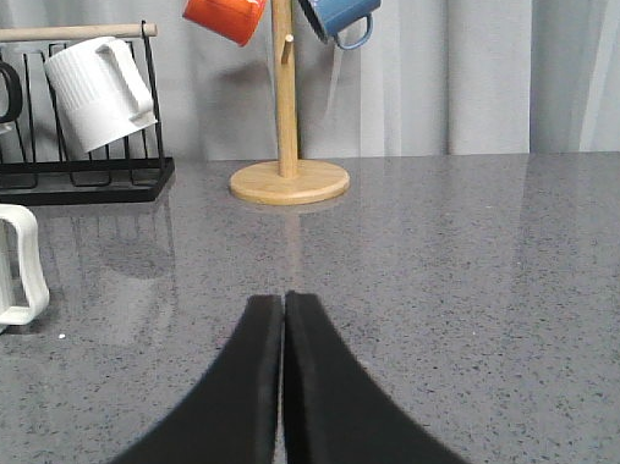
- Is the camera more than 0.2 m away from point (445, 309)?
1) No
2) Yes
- 2
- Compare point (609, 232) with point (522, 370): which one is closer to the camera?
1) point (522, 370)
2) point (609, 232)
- 1
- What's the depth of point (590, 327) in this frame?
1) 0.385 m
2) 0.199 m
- 1
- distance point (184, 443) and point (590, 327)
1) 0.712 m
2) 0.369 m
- 2
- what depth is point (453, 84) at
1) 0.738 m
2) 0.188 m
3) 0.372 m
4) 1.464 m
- 1
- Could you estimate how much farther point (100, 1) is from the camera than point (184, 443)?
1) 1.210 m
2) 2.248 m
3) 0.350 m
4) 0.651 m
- 4
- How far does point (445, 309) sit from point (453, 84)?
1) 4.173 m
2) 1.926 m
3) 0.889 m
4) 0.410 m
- 4
